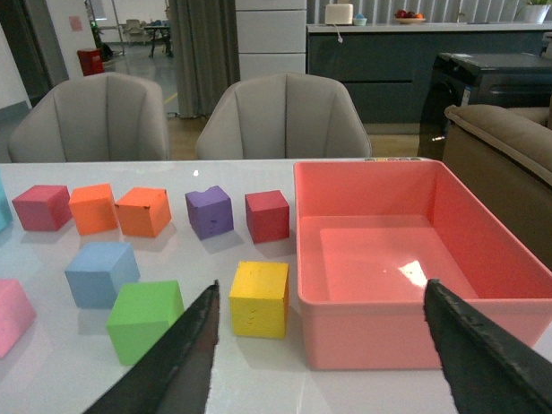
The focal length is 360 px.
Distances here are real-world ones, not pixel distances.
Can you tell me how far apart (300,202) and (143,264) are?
0.276m

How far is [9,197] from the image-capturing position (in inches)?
29.12

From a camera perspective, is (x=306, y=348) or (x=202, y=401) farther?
(x=306, y=348)

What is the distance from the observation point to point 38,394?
1.169ft

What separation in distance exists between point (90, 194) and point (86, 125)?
1.895ft

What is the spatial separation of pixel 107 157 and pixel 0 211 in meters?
0.511

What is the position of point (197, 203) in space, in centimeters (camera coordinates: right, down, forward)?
(-12.3, -0.5, 56.1)

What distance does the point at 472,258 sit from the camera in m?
0.470

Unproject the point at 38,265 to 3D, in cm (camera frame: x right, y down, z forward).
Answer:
(-36.2, 8.9, 53.9)

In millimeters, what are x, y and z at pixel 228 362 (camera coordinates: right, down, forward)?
(-52, 169, 384)

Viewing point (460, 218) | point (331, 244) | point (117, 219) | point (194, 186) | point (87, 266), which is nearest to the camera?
point (87, 266)

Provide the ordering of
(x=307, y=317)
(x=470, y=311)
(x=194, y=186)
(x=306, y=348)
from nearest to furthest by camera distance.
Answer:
(x=470, y=311) → (x=307, y=317) → (x=306, y=348) → (x=194, y=186)

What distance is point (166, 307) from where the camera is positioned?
0.367 metres

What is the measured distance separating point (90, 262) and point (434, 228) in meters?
0.517

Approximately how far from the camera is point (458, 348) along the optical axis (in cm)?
8.1

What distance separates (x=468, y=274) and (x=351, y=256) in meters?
0.159

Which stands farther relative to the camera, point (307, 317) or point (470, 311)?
point (307, 317)

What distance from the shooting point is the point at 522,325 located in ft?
1.072

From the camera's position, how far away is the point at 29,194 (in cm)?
60.6

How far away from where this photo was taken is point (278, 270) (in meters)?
0.415

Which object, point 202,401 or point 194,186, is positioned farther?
point 194,186

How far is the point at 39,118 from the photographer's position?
103.6 centimetres

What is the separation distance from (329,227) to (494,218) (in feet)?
0.820
